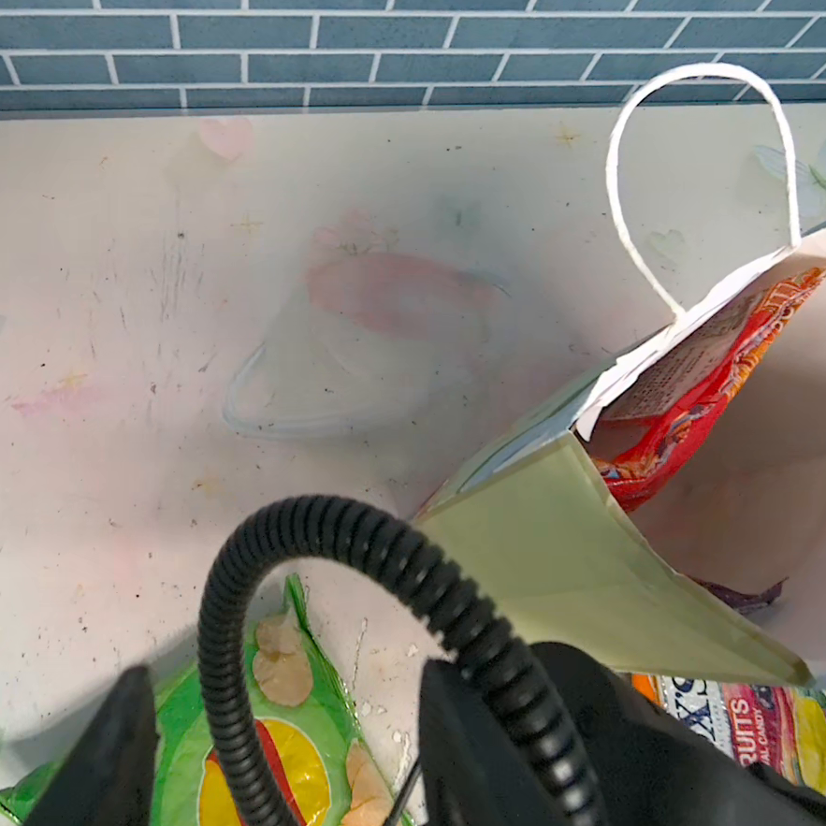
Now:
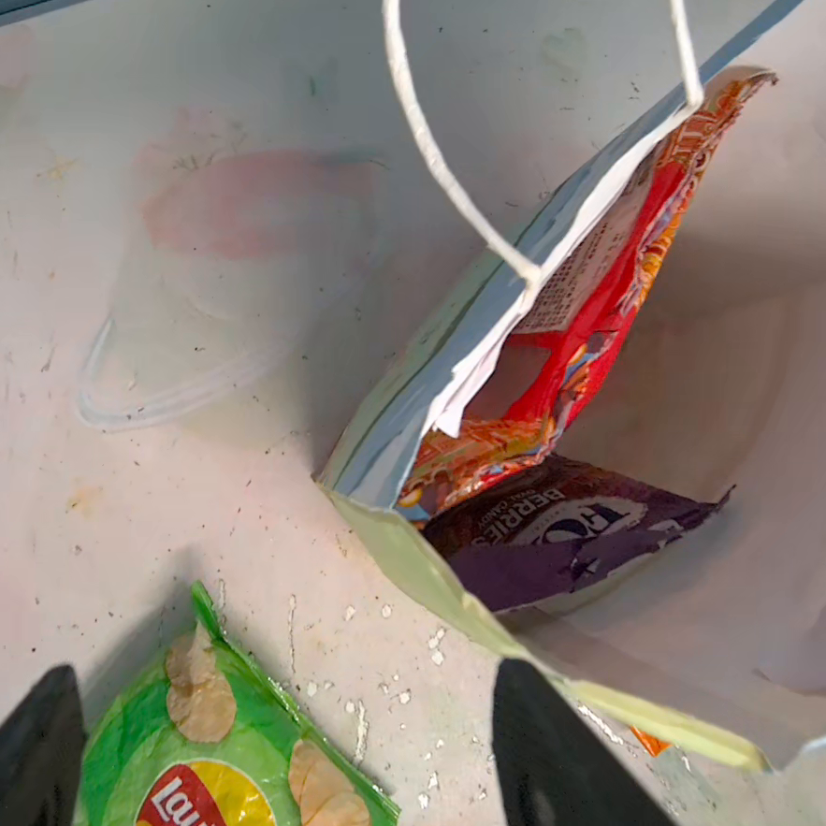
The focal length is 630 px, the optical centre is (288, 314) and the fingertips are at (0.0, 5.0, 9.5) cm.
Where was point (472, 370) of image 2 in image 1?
[612, 385]
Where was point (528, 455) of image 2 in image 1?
[638, 478]
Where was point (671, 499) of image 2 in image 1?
[729, 591]
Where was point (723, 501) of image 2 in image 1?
[774, 593]
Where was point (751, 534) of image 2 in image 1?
[798, 616]
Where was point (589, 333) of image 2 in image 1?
[690, 405]
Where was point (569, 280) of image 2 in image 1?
[668, 385]
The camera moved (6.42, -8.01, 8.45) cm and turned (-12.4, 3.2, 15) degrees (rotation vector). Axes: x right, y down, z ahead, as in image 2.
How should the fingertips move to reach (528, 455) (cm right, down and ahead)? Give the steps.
Match in image 1: (638, 478)
Lens distortion: small
Corrected for the turn = (638, 478) rotated by (12.4, -3.2, -15) degrees = (600, 251)
Parallax in y = 251 − 455 = -204 px
Pixels from centre = 251 − 314 = -63 px
Depth = (focal length × move down − pixels from centre × move ahead) / parallax = (630 × (-8.01) − (-63) × 8.45) / (-204) = (-5046.3 − (-532.35)) / (-204) = -4513.95 / (-204) = 22.1 cm
Right of the camera ≈ 8.5 cm
Down from the camera ≈ 4.6 cm
Offset = (right, down, depth) − fingertips = (8.5, 4.6, 22.1) − (0.0, 5.0, 9.5) = (8.5, -0.4, 12.6) cm
Would the fingertips close on that exact spot? no
